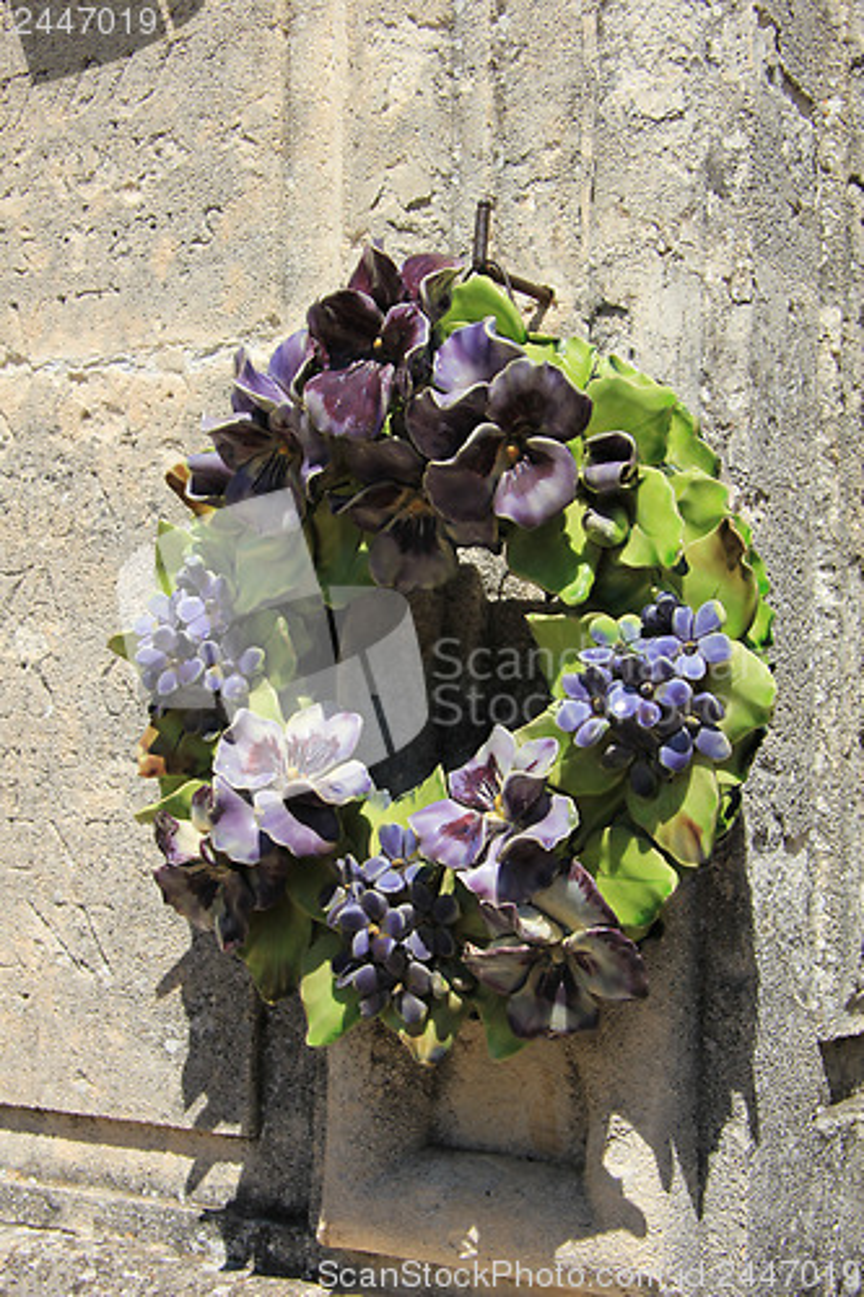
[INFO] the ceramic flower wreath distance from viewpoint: 79.7 centimeters
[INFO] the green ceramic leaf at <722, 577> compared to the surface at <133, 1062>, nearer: the green ceramic leaf at <722, 577>
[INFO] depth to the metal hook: 88.9 centimeters
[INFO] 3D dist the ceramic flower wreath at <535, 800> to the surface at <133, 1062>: 29.7 centimeters
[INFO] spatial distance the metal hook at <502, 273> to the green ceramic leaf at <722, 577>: 17.5 centimeters
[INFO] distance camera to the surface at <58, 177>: 106.3 centimeters
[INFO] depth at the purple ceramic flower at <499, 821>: 80.4 centimeters
